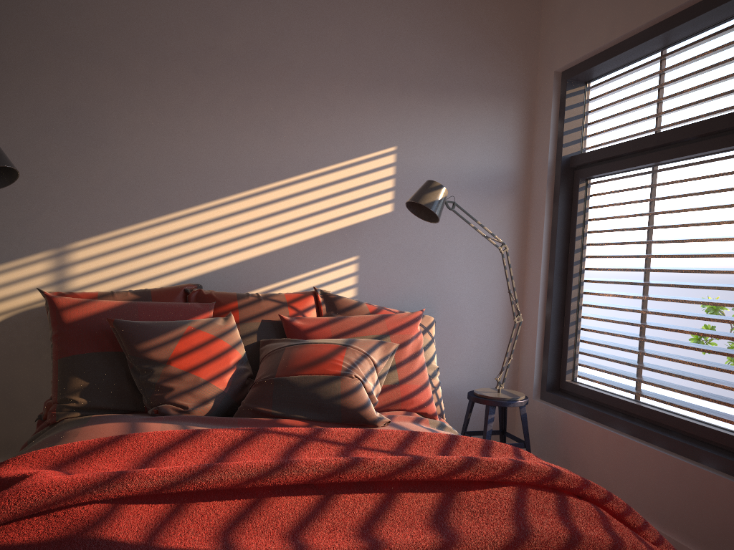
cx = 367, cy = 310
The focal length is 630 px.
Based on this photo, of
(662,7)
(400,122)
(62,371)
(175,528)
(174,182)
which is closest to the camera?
(175,528)

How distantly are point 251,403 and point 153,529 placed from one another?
1136mm

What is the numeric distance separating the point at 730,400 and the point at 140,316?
8.42 feet

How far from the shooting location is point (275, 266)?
3549 mm

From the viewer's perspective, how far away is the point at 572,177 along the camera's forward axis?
12.2 feet

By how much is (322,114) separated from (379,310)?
115 centimetres

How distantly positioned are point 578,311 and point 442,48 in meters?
1.73

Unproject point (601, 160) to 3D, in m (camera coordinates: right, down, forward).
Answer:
(1.28, -0.82, 3.47)

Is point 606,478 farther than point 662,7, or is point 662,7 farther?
point 606,478

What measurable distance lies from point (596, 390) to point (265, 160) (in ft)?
7.22

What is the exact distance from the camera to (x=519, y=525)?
1618 millimetres

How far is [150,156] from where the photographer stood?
333 centimetres

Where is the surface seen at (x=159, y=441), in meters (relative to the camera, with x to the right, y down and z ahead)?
(-0.61, 0.39, 1.86)

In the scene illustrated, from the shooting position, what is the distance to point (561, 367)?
3763 millimetres

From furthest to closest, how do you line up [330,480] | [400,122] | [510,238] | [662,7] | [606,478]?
[510,238]
[400,122]
[606,478]
[662,7]
[330,480]

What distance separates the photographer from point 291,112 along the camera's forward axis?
3.51 metres

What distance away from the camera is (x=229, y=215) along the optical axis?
3.46m

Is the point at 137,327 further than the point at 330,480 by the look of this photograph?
Yes

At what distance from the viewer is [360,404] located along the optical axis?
2533 millimetres

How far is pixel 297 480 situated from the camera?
1.61m

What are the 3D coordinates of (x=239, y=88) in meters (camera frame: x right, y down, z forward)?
(-0.69, -1.20, 3.42)

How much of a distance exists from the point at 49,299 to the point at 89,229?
0.62 meters

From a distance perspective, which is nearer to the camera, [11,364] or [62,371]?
[62,371]
